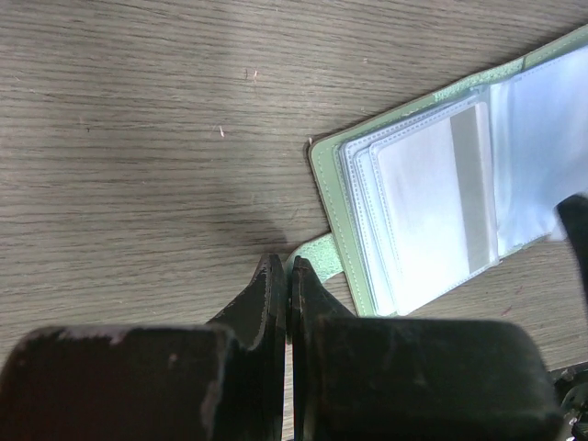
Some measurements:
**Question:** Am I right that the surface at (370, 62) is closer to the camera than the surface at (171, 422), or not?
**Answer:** No

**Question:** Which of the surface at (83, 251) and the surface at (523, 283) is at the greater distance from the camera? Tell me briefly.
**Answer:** Probably the surface at (523, 283).

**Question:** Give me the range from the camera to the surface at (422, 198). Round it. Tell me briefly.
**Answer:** Around 0.16 m.

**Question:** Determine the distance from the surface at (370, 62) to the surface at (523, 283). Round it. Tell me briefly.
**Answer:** I'd say 0.17 m.

